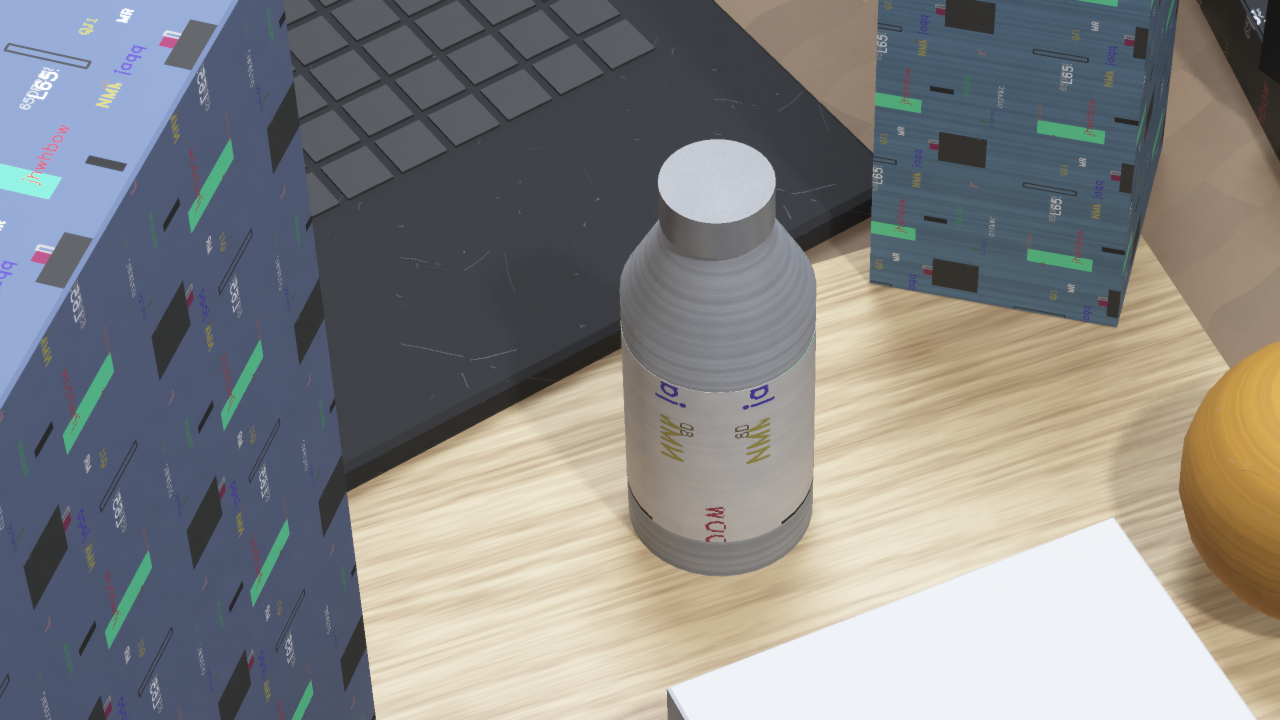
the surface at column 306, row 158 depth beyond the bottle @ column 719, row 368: 0.161 m
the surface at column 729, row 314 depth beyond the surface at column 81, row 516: 0.228 m
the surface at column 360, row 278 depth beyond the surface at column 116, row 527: 0.342 m
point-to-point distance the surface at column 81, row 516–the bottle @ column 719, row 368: 0.270 m
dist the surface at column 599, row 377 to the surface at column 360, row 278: 0.077 m
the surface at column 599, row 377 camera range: 1.081 m
